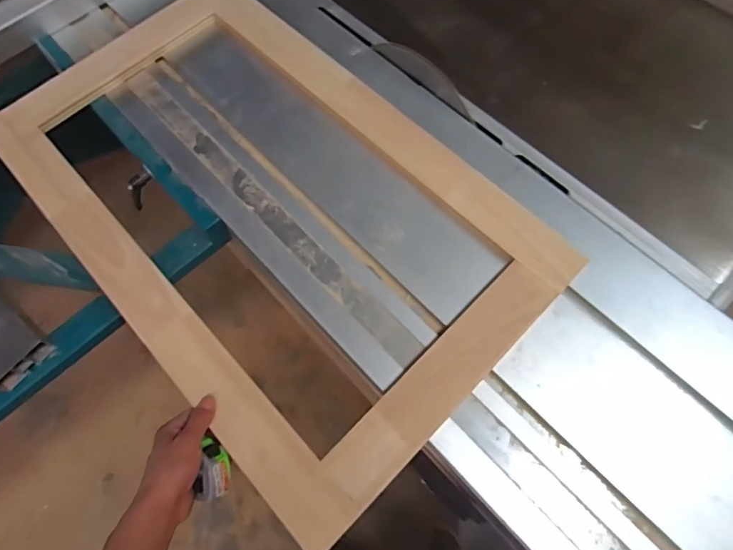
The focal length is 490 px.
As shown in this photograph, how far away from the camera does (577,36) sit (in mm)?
793

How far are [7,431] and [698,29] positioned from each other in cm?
176.5

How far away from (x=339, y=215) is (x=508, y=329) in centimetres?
28.2

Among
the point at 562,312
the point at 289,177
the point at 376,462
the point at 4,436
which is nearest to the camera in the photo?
the point at 376,462

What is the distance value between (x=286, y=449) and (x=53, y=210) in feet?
1.583

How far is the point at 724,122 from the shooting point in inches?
29.48

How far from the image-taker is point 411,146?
71.4 centimetres

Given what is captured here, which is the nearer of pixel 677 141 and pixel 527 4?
pixel 677 141

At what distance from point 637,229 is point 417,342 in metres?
0.356

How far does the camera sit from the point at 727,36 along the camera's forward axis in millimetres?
786

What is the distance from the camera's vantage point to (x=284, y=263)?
2.253 feet

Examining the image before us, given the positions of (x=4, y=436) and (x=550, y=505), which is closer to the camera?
(x=550, y=505)

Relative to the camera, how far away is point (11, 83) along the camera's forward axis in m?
0.843

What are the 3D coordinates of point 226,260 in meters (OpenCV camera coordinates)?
(-0.421, -0.045, 1.458)

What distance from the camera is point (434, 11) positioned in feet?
2.774

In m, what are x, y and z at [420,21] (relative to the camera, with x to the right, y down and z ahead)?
(0.095, -0.453, 0.840)

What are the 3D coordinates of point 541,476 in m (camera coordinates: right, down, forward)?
(0.201, 0.230, 0.587)

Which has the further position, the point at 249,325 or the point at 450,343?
the point at 249,325

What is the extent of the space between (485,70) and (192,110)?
489mm

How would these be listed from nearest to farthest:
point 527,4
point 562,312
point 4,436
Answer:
point 562,312
point 527,4
point 4,436

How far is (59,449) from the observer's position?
1359mm

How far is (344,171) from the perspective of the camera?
72.7 centimetres

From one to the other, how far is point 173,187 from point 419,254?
15.40 inches
